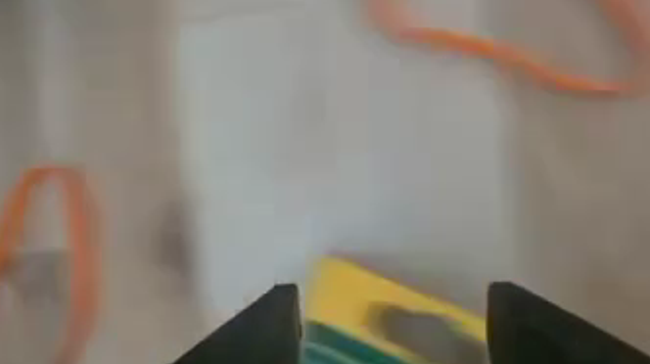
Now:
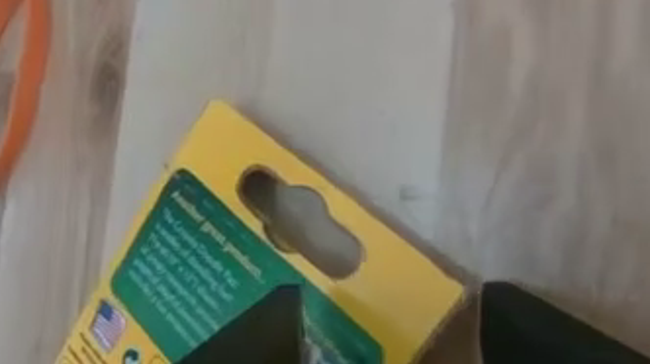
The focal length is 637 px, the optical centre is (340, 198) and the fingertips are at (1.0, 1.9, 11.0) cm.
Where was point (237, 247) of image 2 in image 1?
out of view
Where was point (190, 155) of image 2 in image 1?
[317, 308]
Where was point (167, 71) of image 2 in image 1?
[240, 230]
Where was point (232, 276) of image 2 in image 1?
out of view
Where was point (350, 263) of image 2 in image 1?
[484, 360]
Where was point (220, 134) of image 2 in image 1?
[337, 285]
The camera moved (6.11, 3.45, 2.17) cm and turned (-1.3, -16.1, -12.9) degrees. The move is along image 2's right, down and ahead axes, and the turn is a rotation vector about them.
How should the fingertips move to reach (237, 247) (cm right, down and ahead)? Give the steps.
Same point in image 1: out of view, so can't triangulate
Estimated depth ≈ 12.0 cm
Right of the camera = (x - centre x) · depth / focal length = (237 - 340) · 12.0 / 637 = -1.9 cm
Down from the camera = (y - centre y) · depth / focal length = (247 - 198) · 12.0 / 637 = 0.9 cm
From the fingertips = (right, down, depth) - fingertips = (-1.9, 0.9, 12.0) - (1.0, 1.9, 11.0) = (-2.9, -1.0, 1.0) cm
Would the fingertips close on that exact spot? maybe
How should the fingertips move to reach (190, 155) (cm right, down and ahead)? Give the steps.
Same point in image 1: (317, 308)
Lens distortion: small
Without the rotation = (317, 308) rotated by (1.3, 16.1, 12.9) degrees = (474, 308)
Disparity in x = 474 - 190 = 284 px
Pixels from centre = 474 - 340 = 134 px
Depth = (focal length · move right - pixels from centre · move ahead) / disparity = (637 · 6.11 - 134 · 2.17) / 284 = (3892.07 - 290.78) / 284 = 3601.29 / 284 = 12.7 cm
Right of the camera = (x - centre x) · depth / focal length = (190 - 340) · 12.7 / 637 = -3.0 cm
Down from the camera = (y - centre y) · depth / focal length = (155 - 198) · 12.7 / 637 = -0.9 cm
From the fingertips = (right, down, depth) - fingertips = (-3.0, -0.9, 12.7) - (1.0, 1.9, 11.0) = (-4.0, -2.8, 1.7) cm
Would the fingertips close on that exact spot? no
